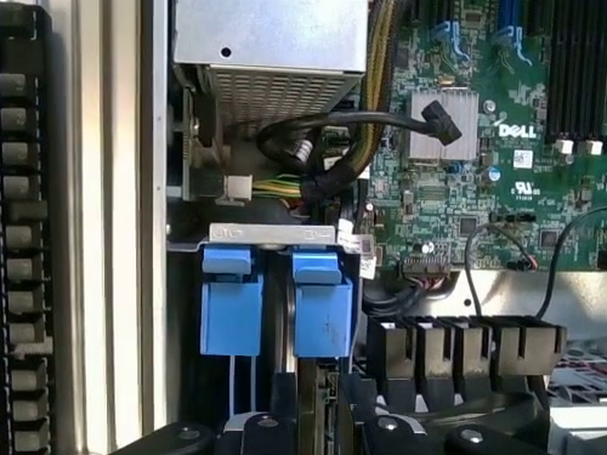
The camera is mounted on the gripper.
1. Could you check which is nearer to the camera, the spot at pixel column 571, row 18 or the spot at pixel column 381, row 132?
The spot at pixel column 381, row 132
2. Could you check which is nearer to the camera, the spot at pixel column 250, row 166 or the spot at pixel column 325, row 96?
The spot at pixel column 325, row 96
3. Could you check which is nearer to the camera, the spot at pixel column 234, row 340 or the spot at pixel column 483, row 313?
The spot at pixel column 234, row 340
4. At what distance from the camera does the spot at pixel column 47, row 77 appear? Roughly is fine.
Approx. 12 inches
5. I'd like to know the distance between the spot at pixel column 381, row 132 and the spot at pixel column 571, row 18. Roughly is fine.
Approx. 7 inches
